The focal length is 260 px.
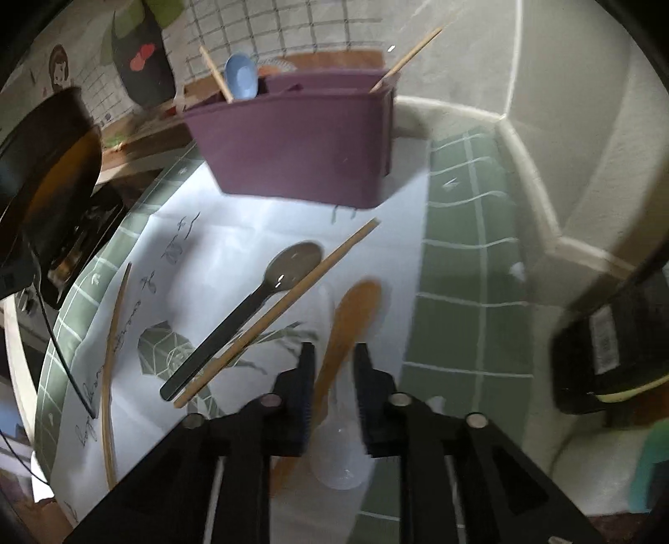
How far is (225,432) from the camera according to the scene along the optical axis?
2.59 inches

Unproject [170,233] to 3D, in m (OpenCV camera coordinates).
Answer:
(-0.172, -0.053, 0.230)

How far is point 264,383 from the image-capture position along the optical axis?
5.76 inches

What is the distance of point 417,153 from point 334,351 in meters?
0.233

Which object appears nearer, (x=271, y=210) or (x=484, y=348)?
(x=484, y=348)

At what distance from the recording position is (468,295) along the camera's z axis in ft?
0.513

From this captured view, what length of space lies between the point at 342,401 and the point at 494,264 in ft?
0.450

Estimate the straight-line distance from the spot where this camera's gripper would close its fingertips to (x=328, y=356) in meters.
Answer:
0.023

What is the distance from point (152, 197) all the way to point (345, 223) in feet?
0.876

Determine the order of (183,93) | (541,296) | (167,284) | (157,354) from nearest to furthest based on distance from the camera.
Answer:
(541,296) < (157,354) < (167,284) < (183,93)

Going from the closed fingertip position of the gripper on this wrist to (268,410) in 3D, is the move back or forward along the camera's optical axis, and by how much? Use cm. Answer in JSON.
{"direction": "back", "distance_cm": 5.7}

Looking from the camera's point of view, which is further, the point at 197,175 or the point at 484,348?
the point at 197,175

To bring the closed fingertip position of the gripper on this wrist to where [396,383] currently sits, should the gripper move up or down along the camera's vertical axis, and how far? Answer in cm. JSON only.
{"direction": "down", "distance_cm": 2.1}

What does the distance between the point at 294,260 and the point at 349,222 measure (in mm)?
55

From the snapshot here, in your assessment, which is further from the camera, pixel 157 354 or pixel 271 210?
pixel 271 210

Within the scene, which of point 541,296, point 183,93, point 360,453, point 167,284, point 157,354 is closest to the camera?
point 360,453

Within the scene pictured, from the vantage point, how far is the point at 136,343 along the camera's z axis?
16.9 centimetres

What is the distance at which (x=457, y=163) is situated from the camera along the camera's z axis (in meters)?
0.215

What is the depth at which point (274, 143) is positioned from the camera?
176 millimetres

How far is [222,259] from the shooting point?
202 mm

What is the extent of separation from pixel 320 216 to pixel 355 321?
0.331ft

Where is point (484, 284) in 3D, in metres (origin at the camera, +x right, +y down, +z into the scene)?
(0.104, 0.001, 0.156)

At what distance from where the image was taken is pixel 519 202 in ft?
0.514

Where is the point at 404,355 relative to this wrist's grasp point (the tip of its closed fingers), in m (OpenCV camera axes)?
(0.042, 0.007, 0.017)

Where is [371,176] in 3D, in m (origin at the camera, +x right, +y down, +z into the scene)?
(0.029, -0.082, 0.184)

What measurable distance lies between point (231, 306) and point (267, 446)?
13.2 centimetres

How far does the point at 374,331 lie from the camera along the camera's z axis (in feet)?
0.513
